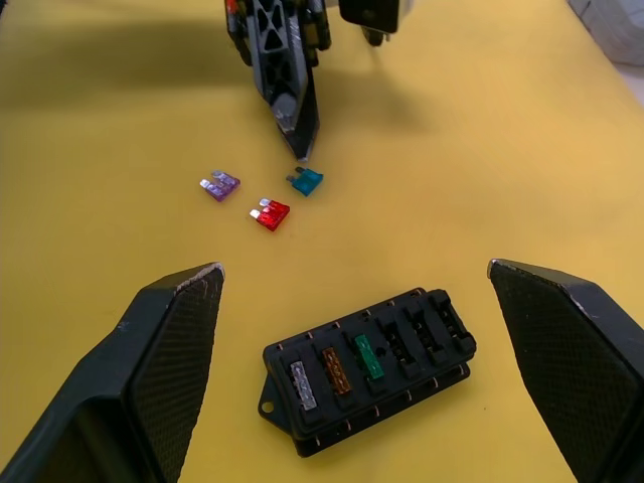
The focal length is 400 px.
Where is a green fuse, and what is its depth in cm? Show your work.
Position in the image: (368, 357)
Opposite edges: (359, 335), (378, 377)
Apparent size = √((378 − 359)² + (377 − 335)²) = 46 px
True size ≈ 2.0 cm
Distance from the camera = focal length × true size ÷ apparent size = 400 × 2.0 ÷ 46 = 17.4 cm
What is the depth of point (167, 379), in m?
0.068
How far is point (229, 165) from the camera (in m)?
0.246
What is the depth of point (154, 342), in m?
0.064
